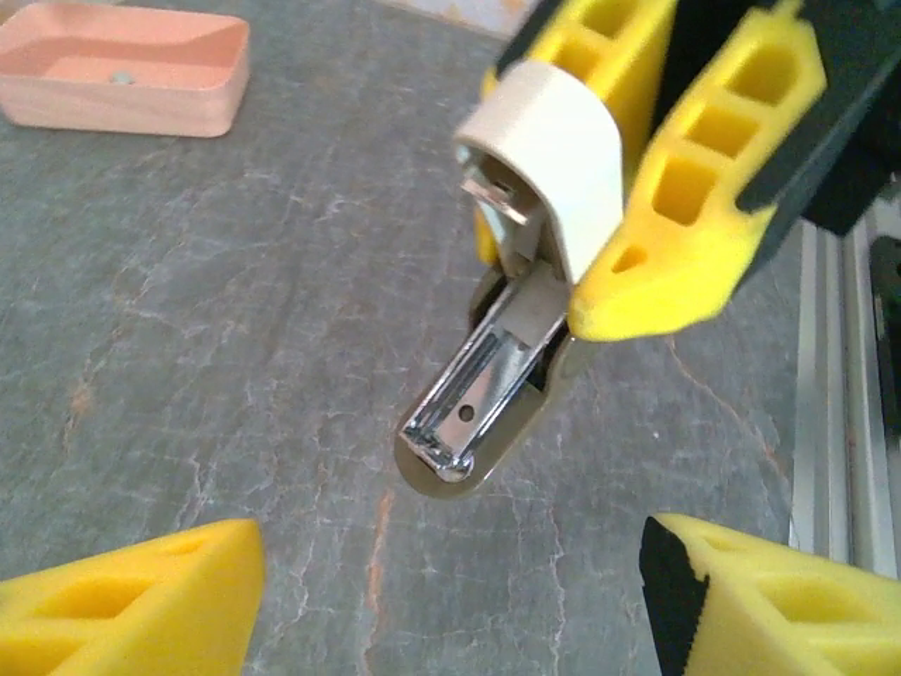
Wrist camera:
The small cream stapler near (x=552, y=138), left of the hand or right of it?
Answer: right
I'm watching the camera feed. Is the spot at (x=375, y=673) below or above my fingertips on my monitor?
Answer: below
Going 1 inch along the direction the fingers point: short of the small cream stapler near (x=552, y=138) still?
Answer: no
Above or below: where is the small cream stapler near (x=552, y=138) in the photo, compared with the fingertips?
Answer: above
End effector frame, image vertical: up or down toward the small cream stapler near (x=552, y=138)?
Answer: up
